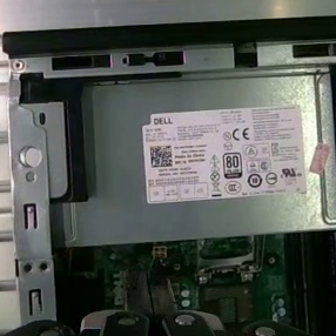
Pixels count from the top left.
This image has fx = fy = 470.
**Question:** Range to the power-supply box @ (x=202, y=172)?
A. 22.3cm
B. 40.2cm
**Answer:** A

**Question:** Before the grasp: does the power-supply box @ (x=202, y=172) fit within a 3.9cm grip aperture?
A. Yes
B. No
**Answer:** B

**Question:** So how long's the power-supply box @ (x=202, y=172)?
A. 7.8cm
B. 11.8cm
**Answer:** B

